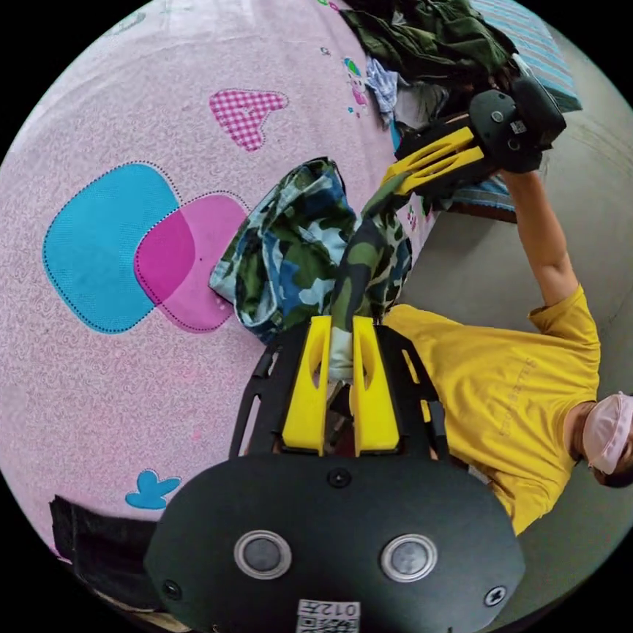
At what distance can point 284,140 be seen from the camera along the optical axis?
0.241 meters

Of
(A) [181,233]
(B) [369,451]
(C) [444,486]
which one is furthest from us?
(A) [181,233]

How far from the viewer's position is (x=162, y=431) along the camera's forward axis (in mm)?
208

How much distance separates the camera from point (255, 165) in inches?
8.93

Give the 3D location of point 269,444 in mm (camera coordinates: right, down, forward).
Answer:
(-16, 43, 60)

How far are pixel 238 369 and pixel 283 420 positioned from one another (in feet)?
0.850

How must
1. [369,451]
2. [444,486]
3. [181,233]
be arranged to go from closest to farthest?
[444,486] < [369,451] < [181,233]

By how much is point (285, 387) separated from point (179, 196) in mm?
230

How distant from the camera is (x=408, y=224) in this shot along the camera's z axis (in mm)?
737

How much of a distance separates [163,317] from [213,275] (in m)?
0.076

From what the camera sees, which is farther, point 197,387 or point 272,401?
point 197,387

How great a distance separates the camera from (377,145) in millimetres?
427

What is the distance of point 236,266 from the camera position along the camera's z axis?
22.9 cm

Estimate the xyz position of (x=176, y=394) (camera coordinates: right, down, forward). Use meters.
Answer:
(-0.185, 0.099, 0.224)

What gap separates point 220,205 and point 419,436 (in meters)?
0.280

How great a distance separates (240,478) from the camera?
0.045 meters

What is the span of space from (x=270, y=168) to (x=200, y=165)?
101mm

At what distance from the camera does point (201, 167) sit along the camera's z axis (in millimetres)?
179

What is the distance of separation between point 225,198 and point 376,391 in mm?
261

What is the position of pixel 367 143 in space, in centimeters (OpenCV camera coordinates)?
(11.6, -42.6, 38.8)

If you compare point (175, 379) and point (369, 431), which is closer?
point (369, 431)

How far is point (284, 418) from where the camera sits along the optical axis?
0.068m

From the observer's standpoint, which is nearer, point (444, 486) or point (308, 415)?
point (444, 486)
